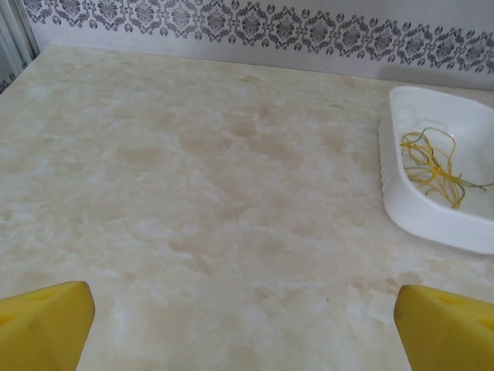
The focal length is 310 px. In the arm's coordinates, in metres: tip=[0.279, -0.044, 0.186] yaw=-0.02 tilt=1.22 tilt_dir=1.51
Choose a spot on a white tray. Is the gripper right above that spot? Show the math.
White tray: pixel (465, 227)
Where the gripper would land: below the picture
Offset right in the picture ~ 0.235 m
Offset up in the picture ~ 0.139 m
Picture right, in the arm's axes = (cos(yaw), sin(yaw)) = (cos(-0.02), sin(-0.02)) = (1.000, -0.020)
Picture up, in the arm's axes = (-sin(yaw), cos(yaw)) = (0.020, 1.000)
Move = offset right * picture right + offset up * picture up = 0.235 * (1.000, -0.020) + 0.139 * (0.020, 1.000) = (0.238, 0.134) m
Goal = tip + move = (0.279, -0.044) + (0.238, 0.134) = (0.517, 0.090) m
Distance to move = sqrt(0.238**2 + 0.134**2) = 0.273 m
Lined up (within 0.02 m)? 0.273 >= 0.02, so no
